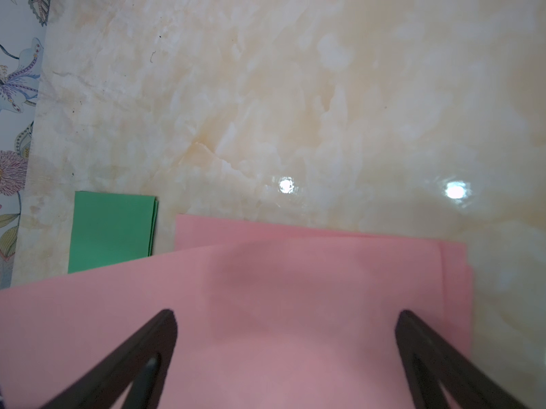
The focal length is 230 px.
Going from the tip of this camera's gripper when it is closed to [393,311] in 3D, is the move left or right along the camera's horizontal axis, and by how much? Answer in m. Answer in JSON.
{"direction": "right", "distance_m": 0.046}

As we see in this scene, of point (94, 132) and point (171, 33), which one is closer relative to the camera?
point (171, 33)

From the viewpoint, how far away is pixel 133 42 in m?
0.265

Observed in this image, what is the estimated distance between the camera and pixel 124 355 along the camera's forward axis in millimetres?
74

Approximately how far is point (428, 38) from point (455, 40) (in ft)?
0.036

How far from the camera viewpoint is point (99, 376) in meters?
0.066

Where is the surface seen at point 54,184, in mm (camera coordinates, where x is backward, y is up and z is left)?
(-397, 31, 358)

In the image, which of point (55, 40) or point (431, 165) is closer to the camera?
point (431, 165)

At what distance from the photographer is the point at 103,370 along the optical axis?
6.8 centimetres

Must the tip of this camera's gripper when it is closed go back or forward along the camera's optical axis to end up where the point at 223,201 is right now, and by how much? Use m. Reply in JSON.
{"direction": "forward", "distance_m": 0.068}

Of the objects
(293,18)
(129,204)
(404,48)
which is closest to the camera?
(404,48)

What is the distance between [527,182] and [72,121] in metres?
0.507

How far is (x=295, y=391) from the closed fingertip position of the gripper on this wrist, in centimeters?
5.2

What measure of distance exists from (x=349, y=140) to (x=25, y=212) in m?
0.670

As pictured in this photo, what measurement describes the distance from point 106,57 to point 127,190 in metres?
0.189

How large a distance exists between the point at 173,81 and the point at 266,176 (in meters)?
0.141

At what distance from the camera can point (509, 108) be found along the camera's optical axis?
80 millimetres

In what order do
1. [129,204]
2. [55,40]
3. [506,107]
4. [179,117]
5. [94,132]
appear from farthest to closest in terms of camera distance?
[55,40] → [94,132] → [129,204] → [179,117] → [506,107]

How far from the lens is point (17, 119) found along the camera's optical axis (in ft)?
1.746

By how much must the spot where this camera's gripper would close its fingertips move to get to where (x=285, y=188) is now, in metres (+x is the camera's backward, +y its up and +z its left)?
(-0.039, 0.056, -0.002)

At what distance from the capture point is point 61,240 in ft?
1.161

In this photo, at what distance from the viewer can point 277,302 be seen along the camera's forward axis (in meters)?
0.133

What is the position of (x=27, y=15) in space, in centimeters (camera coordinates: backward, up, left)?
(-52.5, 39.2, 54.2)

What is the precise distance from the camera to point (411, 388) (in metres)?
0.085

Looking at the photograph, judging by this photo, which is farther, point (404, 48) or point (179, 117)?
point (179, 117)

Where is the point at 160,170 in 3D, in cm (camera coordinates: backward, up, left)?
(-21.6, 3.0, 10.3)

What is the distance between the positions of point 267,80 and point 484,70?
11.2cm
